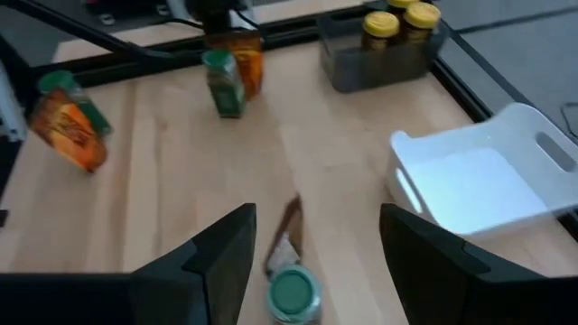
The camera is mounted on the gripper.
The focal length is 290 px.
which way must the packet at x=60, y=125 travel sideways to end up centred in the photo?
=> right
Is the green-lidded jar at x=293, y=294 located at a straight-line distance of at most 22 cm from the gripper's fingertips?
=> Yep
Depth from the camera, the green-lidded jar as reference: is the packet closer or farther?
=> farther
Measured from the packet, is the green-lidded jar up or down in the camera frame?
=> down
